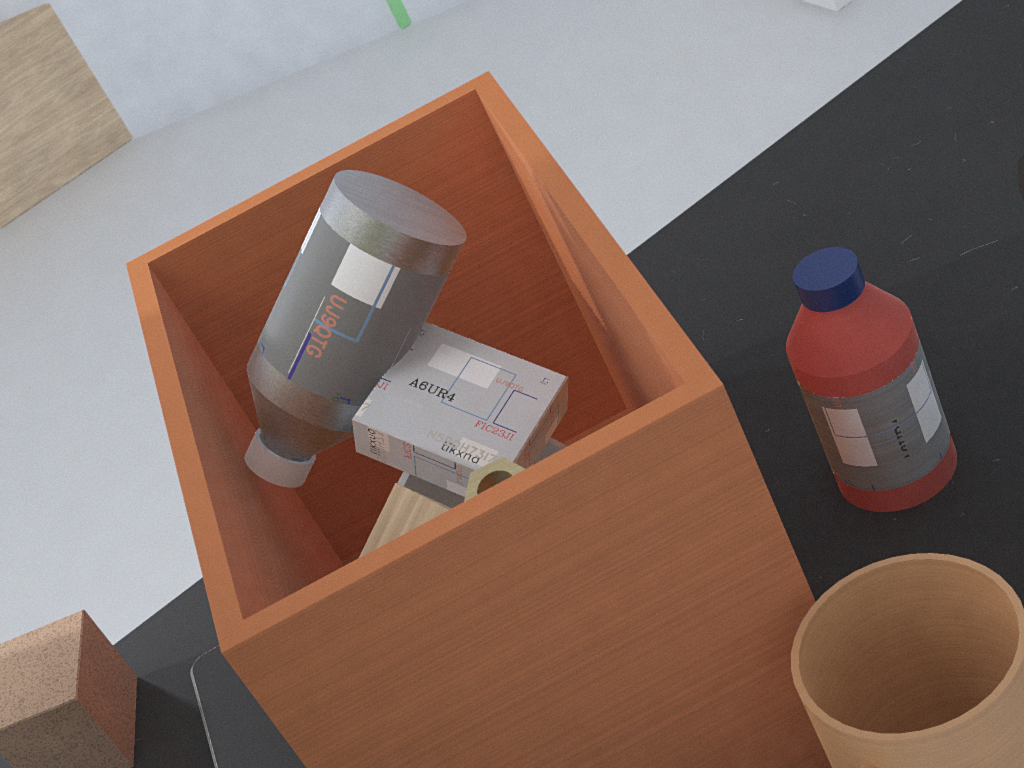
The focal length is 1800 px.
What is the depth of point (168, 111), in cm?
355.6
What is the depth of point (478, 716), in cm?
68.2
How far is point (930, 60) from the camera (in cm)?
114.1
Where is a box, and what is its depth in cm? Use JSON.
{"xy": [458, 410], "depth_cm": 77.4}
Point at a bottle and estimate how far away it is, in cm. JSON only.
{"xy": [867, 386], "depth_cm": 81.6}
